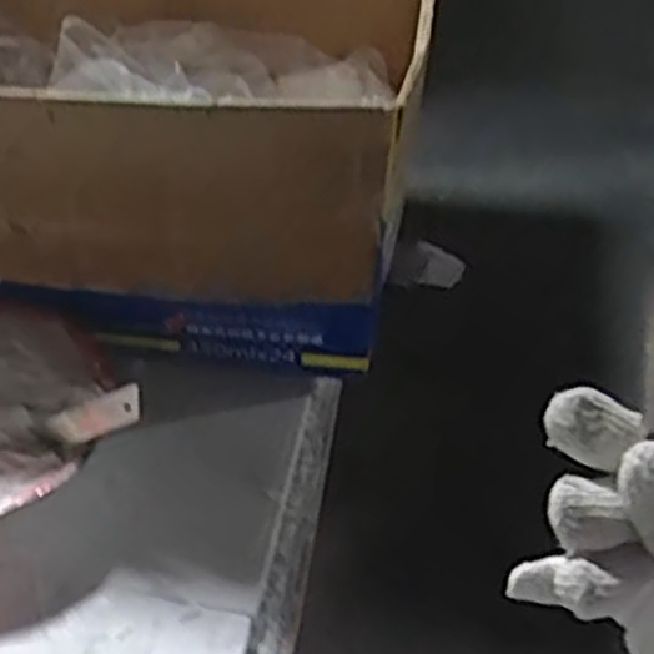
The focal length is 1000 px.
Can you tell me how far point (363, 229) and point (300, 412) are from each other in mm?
138

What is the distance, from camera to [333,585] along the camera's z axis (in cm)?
138.2

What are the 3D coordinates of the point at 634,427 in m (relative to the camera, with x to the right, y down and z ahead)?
(0.104, 0.035, 0.349)

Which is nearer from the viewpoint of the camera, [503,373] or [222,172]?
[222,172]

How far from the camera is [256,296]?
2.047 ft

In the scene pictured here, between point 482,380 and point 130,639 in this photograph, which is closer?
point 130,639

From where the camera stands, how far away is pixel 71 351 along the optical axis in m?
0.61

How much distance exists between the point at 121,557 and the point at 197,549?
0.04 meters

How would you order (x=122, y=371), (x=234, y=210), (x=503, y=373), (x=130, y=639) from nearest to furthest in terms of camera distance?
(x=130, y=639) → (x=234, y=210) → (x=122, y=371) → (x=503, y=373)

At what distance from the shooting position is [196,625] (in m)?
0.53

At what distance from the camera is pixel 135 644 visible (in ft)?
1.69

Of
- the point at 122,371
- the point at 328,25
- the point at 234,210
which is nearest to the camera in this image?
the point at 234,210

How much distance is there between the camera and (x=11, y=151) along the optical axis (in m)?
0.56

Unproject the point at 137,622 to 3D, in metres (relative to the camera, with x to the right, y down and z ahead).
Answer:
(-0.102, 0.160, 0.524)

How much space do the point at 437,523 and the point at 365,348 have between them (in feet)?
2.53

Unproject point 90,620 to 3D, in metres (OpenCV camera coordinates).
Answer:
(-0.129, 0.160, 0.526)

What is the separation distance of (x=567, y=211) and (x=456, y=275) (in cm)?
145.3

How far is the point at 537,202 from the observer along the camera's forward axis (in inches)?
84.11

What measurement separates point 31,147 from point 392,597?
975 millimetres

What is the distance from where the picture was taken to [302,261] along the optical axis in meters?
0.60

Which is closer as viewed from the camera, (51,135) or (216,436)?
(51,135)

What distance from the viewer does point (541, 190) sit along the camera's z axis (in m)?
2.17

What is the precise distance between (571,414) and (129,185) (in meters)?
0.31
